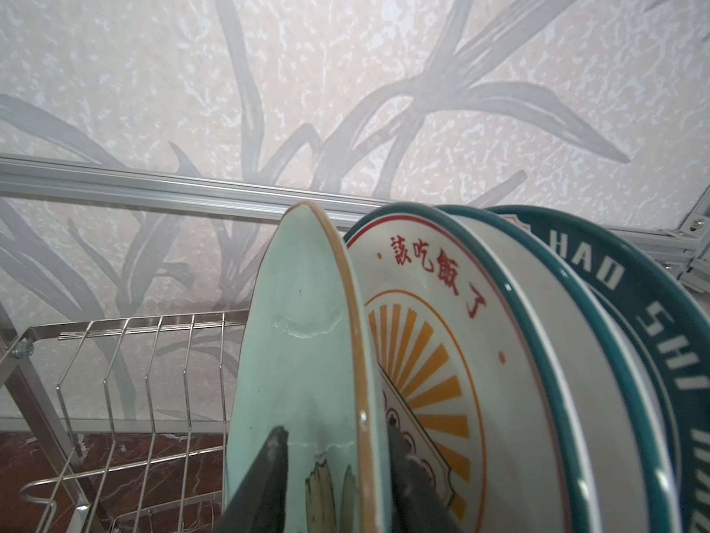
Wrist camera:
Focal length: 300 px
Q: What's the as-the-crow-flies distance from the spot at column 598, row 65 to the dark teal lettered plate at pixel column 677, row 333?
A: Roughly 36.7 centimeters.
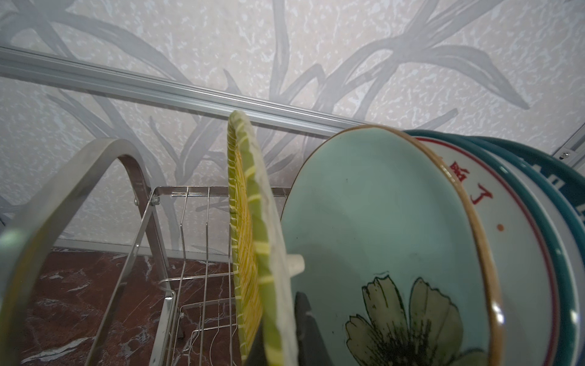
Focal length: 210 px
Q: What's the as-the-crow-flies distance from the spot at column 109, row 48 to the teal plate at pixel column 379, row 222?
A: Roughly 43.1 centimeters.
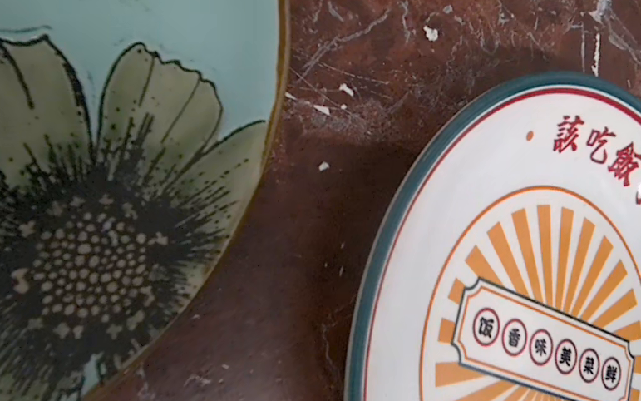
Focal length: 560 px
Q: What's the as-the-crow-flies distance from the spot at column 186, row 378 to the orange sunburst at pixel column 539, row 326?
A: Roughly 12.8 centimeters.
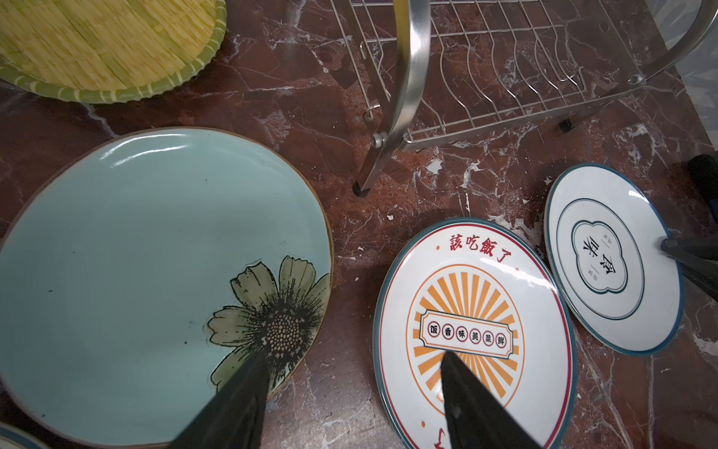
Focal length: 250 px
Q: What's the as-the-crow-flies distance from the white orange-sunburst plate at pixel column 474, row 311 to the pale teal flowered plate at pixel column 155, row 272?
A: Roughly 26.5 centimeters.
